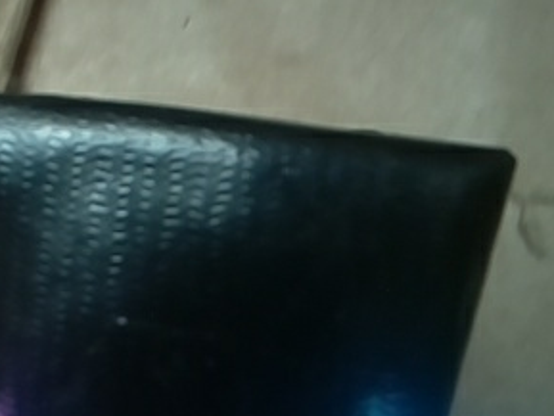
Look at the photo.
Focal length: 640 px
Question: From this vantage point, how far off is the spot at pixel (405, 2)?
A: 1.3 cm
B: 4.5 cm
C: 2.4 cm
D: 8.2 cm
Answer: D: 8.2 cm

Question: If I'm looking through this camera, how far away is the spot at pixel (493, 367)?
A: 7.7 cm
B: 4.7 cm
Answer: A: 7.7 cm

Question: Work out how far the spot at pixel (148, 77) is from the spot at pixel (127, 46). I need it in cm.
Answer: 0.5 cm

